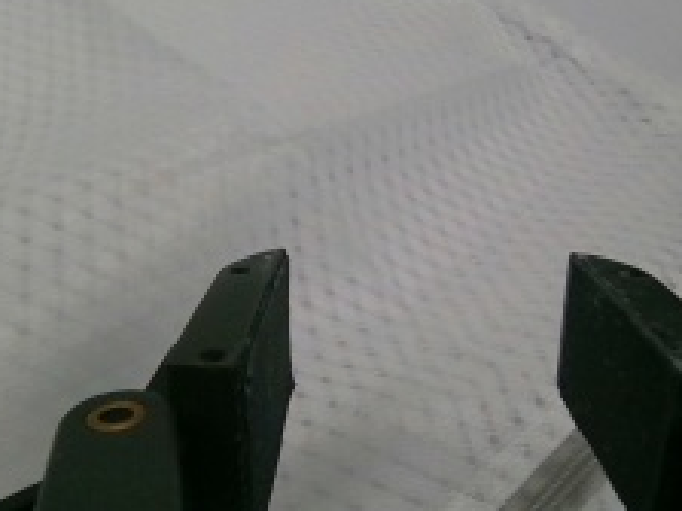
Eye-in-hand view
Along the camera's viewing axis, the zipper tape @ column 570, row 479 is 15.0 cm out.
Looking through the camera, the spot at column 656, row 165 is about 23.7 cm away.
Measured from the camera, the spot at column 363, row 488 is 14.5 cm away.
